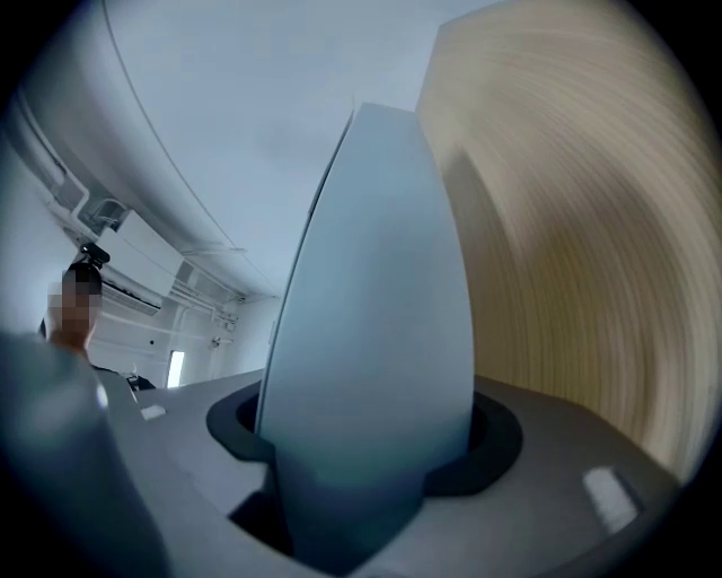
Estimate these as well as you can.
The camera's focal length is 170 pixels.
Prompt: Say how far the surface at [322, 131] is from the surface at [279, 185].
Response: about 46 centimetres

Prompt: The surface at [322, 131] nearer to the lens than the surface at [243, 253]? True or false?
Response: true

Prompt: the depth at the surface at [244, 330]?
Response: about 312 centimetres

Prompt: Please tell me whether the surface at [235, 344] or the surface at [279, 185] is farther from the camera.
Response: the surface at [235, 344]

